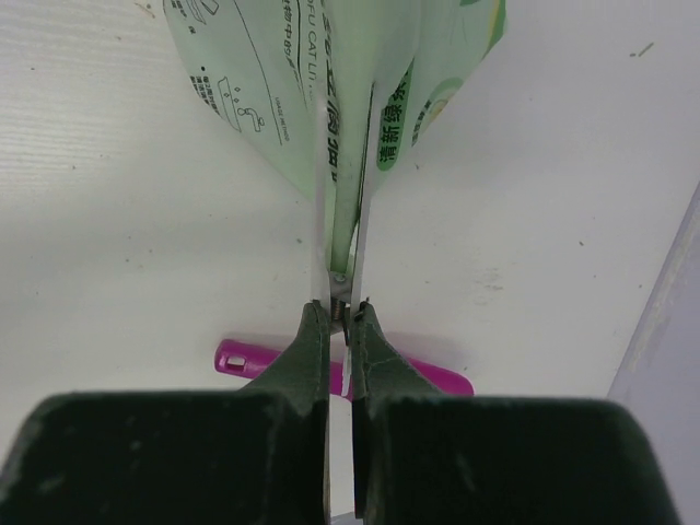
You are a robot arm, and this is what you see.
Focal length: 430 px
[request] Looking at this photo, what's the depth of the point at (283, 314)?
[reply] About 34.2 cm.
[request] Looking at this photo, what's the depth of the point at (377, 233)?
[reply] About 34.0 cm.
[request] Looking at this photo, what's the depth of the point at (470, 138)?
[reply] About 33.4 cm.
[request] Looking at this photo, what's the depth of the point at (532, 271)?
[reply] About 41.7 cm.
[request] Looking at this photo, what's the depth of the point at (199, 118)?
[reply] About 26.4 cm.
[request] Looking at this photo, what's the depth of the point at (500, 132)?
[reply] About 34.0 cm.
